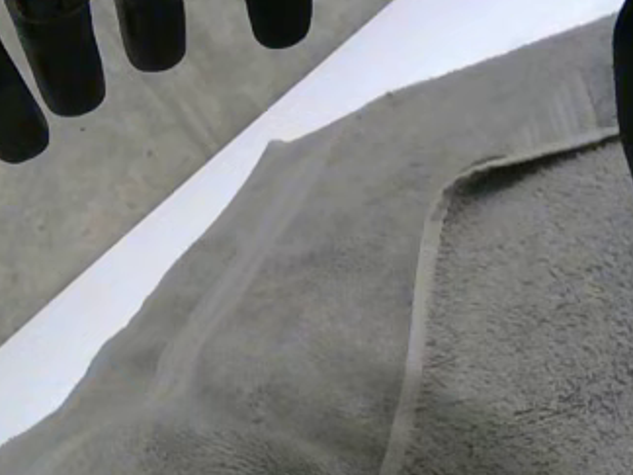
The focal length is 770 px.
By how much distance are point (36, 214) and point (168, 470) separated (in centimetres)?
39.6

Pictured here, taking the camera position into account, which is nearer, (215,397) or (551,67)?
(215,397)

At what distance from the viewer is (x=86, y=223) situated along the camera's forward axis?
0.64 metres

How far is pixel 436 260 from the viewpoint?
1.015ft

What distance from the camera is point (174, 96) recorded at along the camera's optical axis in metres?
0.66

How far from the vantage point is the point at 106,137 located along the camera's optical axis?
0.64 meters

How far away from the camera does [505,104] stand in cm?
38.4

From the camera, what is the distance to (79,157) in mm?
631

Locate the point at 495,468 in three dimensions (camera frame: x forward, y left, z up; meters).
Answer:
(0.215, -0.051, -0.066)

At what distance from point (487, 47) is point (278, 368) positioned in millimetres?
292

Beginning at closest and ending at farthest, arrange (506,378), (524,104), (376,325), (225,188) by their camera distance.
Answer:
(506,378) < (376,325) < (524,104) < (225,188)

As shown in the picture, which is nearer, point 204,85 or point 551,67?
point 551,67

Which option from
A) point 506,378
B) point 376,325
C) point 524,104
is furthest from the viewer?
point 524,104

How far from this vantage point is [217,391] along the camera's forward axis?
312 millimetres

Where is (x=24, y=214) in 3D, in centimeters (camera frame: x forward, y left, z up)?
(61.8, 23.5, 1.8)

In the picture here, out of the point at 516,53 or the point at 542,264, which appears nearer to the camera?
the point at 542,264

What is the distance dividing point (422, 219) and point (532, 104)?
0.08m

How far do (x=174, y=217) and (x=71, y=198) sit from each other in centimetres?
9.3

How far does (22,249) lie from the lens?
0.62 metres

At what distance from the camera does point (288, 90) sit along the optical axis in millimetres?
711

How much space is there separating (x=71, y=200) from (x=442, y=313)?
433mm

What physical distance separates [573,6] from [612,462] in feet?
1.13

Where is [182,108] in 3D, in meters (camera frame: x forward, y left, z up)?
(0.666, 0.114, 0.108)
